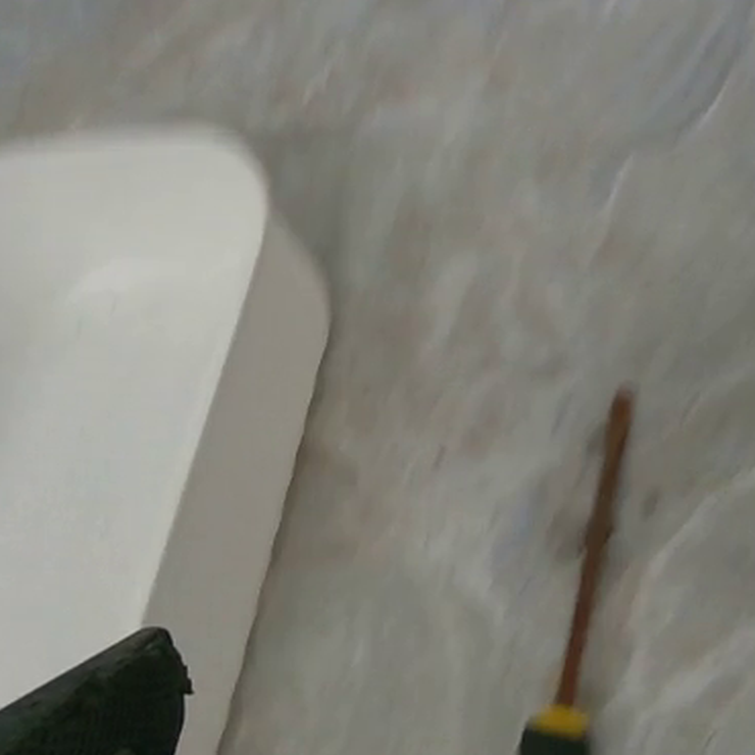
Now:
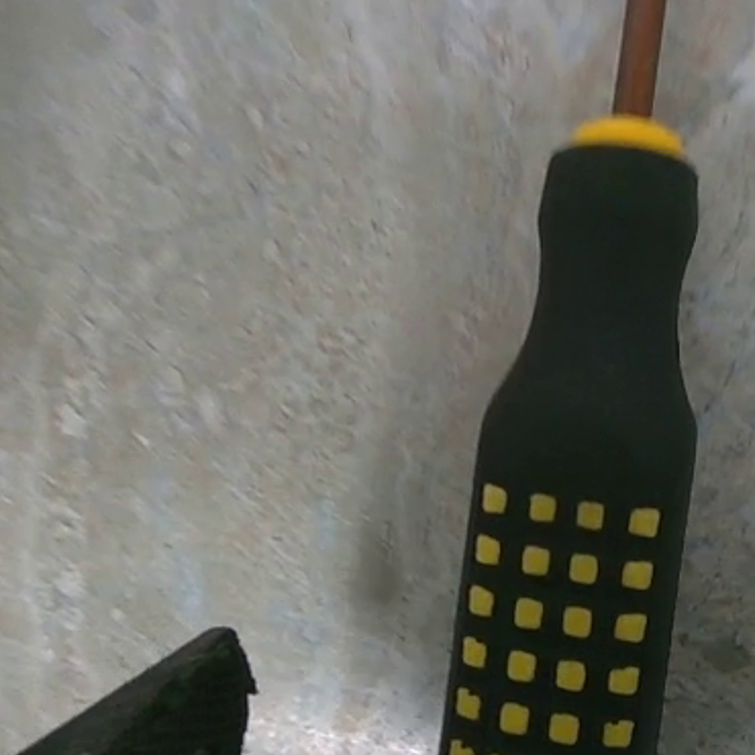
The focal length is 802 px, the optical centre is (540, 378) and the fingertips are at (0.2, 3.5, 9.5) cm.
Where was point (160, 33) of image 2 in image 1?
[353, 631]
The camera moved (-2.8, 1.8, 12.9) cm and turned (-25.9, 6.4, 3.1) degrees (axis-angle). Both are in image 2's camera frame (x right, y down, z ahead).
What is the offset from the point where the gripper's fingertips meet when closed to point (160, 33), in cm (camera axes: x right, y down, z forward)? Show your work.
In image 1: (353, 631)
Lens distortion: small
Corrected for the turn = (353, 631) rotated by (25.9, -6.4, -3.1) degrees = (268, 274)
Parallax in y = 274 - 33 = 241 px
Pixels from centre = 274 - 378 = -104 px
Depth = (focal length · move down - pixels from centre · move ahead) / parallax = (802 · 1.8 - (-104) · 12.9) / 241 = (1443.6 - (-1341.6)) / 241 = 2785.2 / 241 = 11.6 cm
Right of the camera = (x - centre x) · depth / focal length = (160 - 540) · 11.6 / 802 = -5.5 cm
Down from the camera = (y - centre y) · depth / focal length = (33 - 378) · 11.6 / 802 = -5.0 cm
Offset = (right, down, depth) - fingertips = (-5.5, -5.0, 11.6) - (0.2, 3.5, 9.5) = (-5.7, -8.5, 2.1) cm
Between the fingers? no
